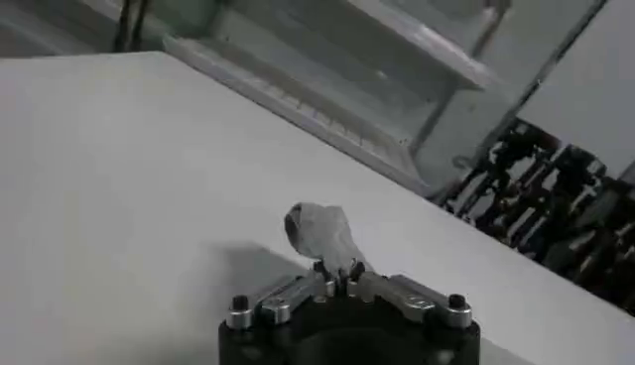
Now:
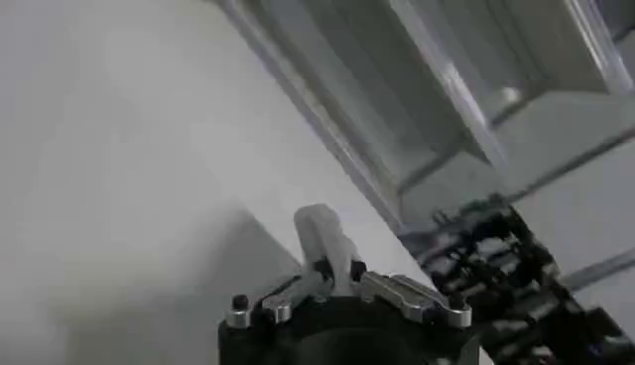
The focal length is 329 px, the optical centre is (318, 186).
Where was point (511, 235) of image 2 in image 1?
[536, 149]
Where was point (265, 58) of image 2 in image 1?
[238, 82]
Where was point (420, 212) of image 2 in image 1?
[439, 165]
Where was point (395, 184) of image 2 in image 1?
[406, 148]
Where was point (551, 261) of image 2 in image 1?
[593, 159]
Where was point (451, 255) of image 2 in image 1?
[487, 192]
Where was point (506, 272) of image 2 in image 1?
[552, 188]
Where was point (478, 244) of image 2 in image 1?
[509, 171]
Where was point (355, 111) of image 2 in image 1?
[343, 97]
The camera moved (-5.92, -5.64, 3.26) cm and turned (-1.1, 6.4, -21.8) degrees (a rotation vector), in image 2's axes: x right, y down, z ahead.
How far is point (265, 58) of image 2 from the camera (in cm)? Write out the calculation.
In image 1: (238, 82)
Lens distortion: small
With the camera's turn undone = (238, 82) rotated by (1.1, -6.4, 21.8) degrees = (246, 42)
Disparity in x = 246 − 265 = -19 px
Pixels from centre = 246 − 318 = -72 px
Depth = (focal length × move right − pixels from centre × move ahead) / disparity = (329 × (-5.92) − (-72) × 3.26) / (-19) = (-1947.68 − (-234.72)) / (-19) = -1712.96 / (-19) = 90.2 cm
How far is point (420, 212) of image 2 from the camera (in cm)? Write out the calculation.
In image 1: (439, 165)
Lens distortion: small
With the camera's turn undone = (439, 165) rotated by (1.1, -6.4, 21.8) degrees = (400, 198)
Disparity in x = 400 − 420 = -20 px
Pixels from centre = 400 − 318 = 82 px
Depth = (focal length × move right − pixels from centre × move ahead) / disparity = (329 × (-5.92) − 82 × 3.26) / (-20) = (-1947.68 − 267.32) / (-20) = -2215 / (-20) = 110.8 cm
